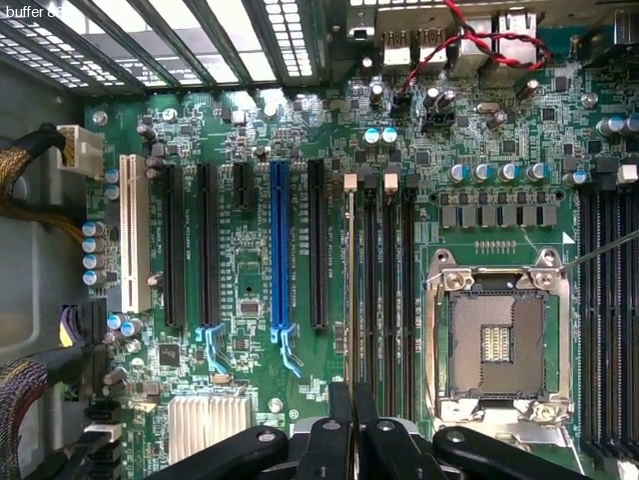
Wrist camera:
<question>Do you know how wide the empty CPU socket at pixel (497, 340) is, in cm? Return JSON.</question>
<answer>{"answer_cm": 4.8}</answer>
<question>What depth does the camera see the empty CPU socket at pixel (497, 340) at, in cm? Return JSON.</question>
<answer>{"answer_cm": 21.1}</answer>
